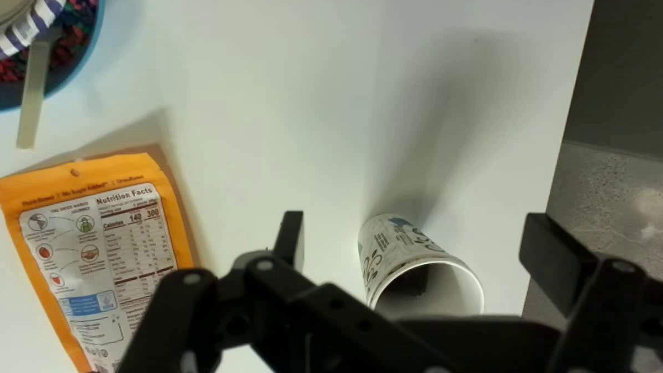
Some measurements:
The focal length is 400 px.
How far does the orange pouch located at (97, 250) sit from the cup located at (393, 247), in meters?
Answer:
0.254 m
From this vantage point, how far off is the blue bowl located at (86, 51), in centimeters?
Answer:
27.4 cm
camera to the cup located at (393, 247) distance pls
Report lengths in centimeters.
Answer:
32.1 cm
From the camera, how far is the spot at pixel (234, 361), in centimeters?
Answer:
43.7 cm
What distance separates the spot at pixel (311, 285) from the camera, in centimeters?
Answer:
10.2 cm
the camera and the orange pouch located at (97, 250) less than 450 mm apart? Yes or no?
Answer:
yes
